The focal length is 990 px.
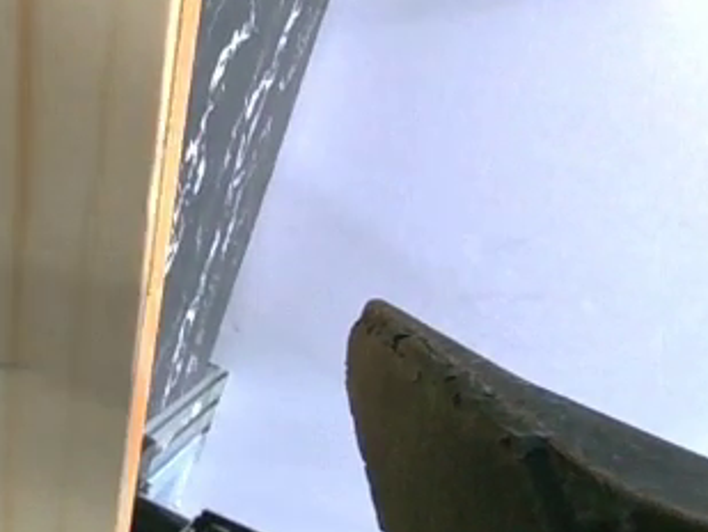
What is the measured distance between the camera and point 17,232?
0.12m

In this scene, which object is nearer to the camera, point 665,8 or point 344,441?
point 665,8

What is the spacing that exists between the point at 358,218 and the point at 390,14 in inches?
6.97

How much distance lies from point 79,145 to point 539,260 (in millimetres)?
792

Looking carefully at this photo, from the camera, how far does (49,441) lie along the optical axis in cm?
13.7

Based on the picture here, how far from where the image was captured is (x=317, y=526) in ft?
3.11

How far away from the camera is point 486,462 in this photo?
105mm

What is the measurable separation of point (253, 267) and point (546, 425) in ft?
2.71

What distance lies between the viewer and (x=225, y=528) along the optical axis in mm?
631

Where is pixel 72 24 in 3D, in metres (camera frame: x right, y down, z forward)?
(-0.029, -0.025, 0.100)

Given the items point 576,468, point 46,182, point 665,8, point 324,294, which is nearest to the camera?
point 576,468

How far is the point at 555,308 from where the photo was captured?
886 millimetres

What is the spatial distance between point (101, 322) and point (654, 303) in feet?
2.60

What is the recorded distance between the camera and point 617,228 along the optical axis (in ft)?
2.85

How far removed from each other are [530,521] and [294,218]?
0.81 m

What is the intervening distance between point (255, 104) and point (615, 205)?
32.1 cm

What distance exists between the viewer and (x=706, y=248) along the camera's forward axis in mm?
864

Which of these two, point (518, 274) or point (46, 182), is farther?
point (518, 274)

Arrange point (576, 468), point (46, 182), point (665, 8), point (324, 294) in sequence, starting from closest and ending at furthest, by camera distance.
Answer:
point (576, 468) < point (46, 182) < point (665, 8) < point (324, 294)

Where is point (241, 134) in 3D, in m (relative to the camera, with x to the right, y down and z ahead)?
(-0.078, -0.092, 0.695)

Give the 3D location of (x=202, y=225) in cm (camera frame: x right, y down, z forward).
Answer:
(-10.3, -2.7, 67.8)

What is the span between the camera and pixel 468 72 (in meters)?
0.86

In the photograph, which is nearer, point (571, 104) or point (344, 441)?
point (571, 104)
